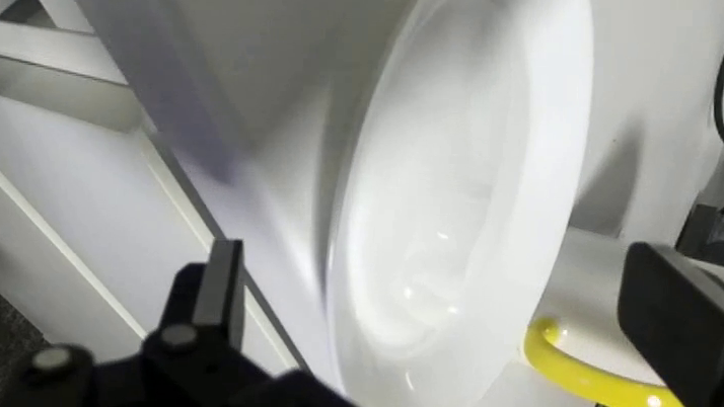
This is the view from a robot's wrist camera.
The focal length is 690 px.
As for the point at (310, 262) and the mug @ (588, 276), the farther away is the mug @ (588, 276).
The point at (479, 341) appears at a camera distance of 0.319 m.
The point at (310, 262) and the mug @ (588, 276) are 0.196 m apart.
The real-world distance between the point at (441, 384) and the point at (391, 25) is approximately 0.161 m.
Looking through the camera, the point at (391, 25) is about 0.209 m away.
The point at (631, 51) lies at roughly 0.417 m from the camera.
The depth of the point at (119, 101) is 0.226 m.
The point at (441, 384) is at a depth of 0.302 m.
